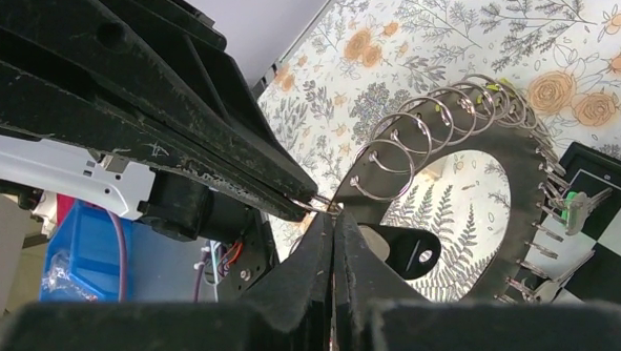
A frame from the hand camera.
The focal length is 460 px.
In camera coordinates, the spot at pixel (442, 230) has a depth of 38.6 centimeters.
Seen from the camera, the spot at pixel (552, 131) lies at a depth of 33.8 centimeters.
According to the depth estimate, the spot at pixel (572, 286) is 27.4 centimeters from the camera.
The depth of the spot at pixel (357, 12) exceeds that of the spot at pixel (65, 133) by 46.0 centimeters.
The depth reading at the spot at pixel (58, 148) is 47.8 centimeters.
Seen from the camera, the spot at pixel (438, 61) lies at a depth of 45.6 centimeters.
